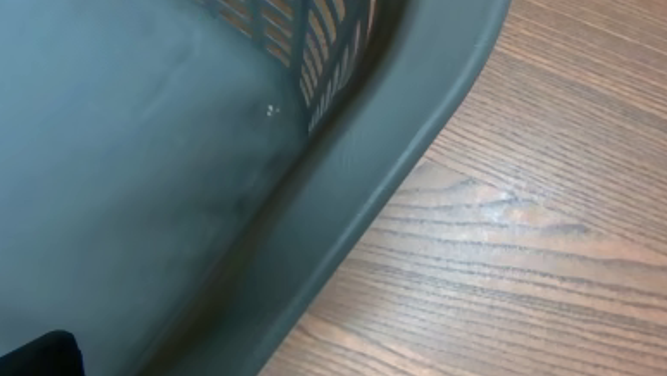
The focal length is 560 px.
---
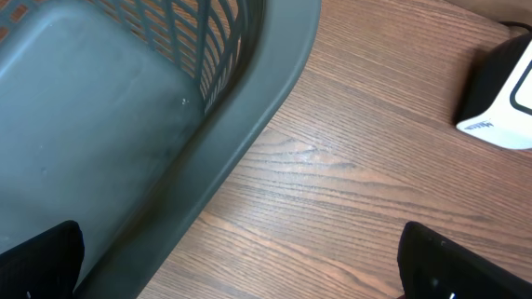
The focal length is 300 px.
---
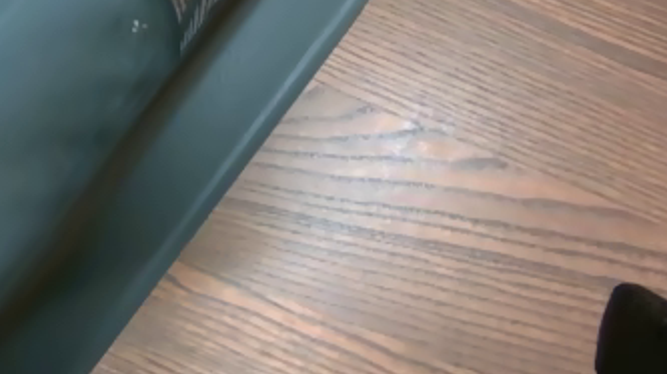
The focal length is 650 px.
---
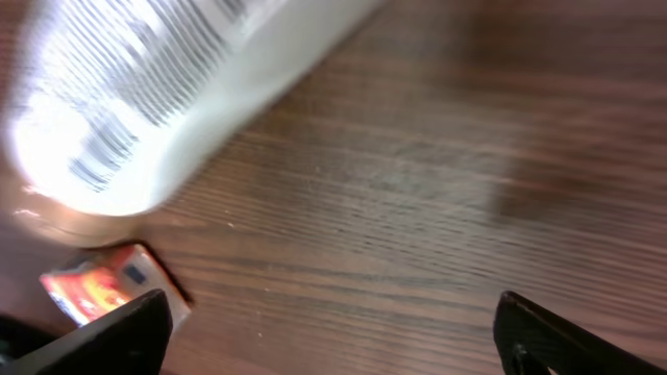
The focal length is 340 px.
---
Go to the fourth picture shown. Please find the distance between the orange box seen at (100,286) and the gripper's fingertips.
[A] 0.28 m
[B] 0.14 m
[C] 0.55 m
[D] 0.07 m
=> [B] 0.14 m
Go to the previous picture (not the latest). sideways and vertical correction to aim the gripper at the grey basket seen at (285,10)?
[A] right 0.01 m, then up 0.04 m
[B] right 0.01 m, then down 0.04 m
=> [A] right 0.01 m, then up 0.04 m
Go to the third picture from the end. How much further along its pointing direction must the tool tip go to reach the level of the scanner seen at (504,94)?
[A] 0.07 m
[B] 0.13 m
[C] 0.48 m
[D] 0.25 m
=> [D] 0.25 m
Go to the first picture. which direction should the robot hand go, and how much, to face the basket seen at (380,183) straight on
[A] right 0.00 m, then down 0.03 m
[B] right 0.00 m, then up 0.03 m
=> [B] right 0.00 m, then up 0.03 m
